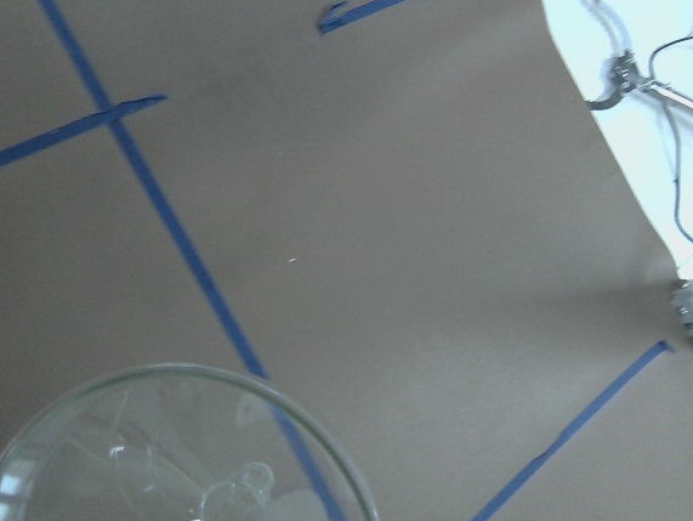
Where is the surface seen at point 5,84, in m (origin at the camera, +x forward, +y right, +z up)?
(0.341, -0.209, 0.108)

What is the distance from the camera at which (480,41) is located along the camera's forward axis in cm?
53.0

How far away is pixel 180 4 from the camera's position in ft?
1.315

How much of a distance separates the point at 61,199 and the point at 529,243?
1.268 ft

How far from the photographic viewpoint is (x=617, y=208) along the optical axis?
0.578m

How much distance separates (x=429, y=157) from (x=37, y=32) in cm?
30.2

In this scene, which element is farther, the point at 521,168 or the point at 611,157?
the point at 611,157

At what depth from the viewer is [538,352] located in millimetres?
504

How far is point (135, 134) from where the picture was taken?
371 millimetres

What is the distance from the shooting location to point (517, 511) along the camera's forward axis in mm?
467

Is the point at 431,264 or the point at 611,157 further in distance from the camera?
the point at 611,157

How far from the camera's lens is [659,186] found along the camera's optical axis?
681 mm

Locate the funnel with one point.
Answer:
(170, 468)

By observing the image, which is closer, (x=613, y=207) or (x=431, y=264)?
(x=431, y=264)

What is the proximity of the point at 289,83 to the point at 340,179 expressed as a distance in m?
0.083

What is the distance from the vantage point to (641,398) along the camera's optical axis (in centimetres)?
55.1

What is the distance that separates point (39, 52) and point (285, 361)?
0.257 metres

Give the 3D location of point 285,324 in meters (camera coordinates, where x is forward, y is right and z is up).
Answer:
(0.401, -0.043, -0.046)
